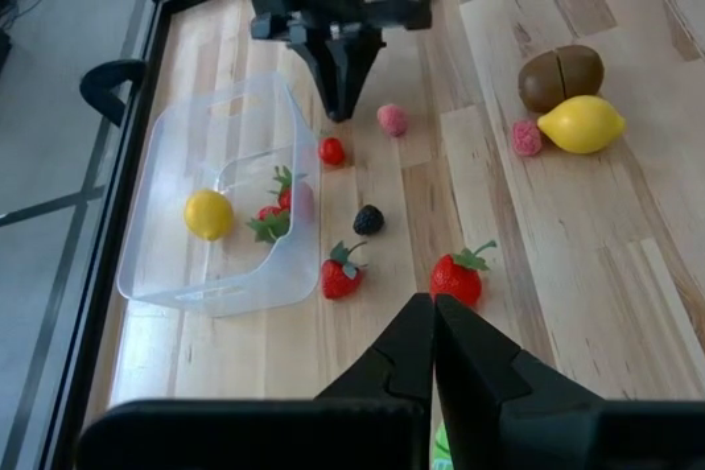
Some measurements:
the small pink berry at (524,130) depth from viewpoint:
0.341 m
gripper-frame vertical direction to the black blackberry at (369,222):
down
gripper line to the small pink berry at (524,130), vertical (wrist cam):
up 0.023 m
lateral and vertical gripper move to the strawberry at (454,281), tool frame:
right 0.026 m / down 0.071 m
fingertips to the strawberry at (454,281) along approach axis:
0.170 m
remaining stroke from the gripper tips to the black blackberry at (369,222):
0.237 m
